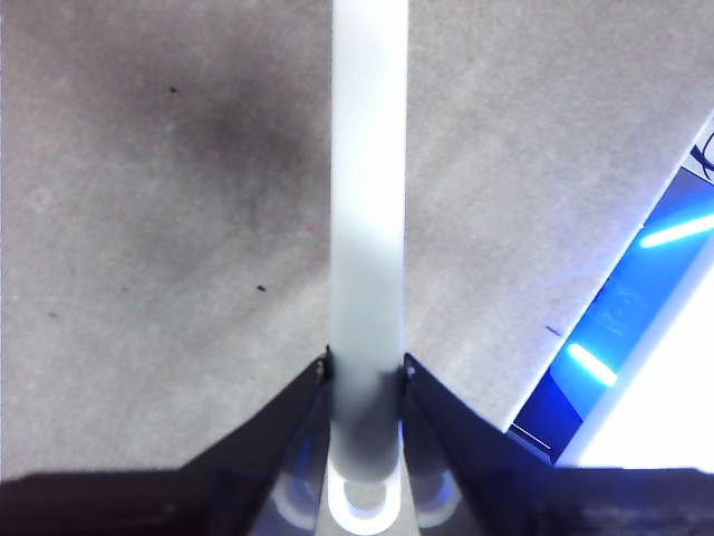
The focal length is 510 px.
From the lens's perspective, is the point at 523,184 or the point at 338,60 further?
the point at 523,184

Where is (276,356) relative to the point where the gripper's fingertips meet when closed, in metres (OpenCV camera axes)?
(-0.049, 0.022, 0.148)

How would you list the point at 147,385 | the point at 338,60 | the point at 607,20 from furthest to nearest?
the point at 147,385 → the point at 607,20 → the point at 338,60

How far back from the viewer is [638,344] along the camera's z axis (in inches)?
10.96

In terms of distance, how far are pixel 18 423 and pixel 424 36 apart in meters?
0.320

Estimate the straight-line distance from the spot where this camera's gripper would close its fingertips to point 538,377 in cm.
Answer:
16.5

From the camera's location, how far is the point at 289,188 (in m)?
0.279

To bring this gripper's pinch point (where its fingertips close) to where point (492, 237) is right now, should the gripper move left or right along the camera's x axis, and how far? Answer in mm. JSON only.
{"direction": "right", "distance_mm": 67}

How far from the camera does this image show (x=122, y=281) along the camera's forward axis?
0.291 metres

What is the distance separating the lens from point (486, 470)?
0.076m

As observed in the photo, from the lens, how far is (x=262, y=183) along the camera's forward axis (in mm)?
281

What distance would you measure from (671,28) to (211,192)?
0.256 metres

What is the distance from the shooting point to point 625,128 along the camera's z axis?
0.262 meters

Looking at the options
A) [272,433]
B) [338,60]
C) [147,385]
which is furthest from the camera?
[147,385]

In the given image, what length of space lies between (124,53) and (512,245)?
243 millimetres

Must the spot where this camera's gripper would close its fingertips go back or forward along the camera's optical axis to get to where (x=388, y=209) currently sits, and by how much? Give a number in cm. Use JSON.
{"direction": "back", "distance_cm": 2.0}

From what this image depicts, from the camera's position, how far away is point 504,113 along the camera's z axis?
0.268 m

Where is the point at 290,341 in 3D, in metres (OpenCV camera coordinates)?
(-0.041, 0.040, 0.280)

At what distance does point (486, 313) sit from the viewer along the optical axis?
26.9 cm

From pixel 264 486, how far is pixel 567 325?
225 millimetres

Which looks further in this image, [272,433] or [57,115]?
[57,115]

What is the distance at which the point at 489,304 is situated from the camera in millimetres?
269

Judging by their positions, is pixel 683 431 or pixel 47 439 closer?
pixel 683 431

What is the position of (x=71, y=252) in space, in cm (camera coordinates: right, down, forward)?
(-16.9, -0.9, 29.4)

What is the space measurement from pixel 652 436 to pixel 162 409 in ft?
0.881

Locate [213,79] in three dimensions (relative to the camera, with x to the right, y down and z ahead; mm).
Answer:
(-85, -106, 284)

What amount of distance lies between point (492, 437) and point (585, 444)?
0.220 metres
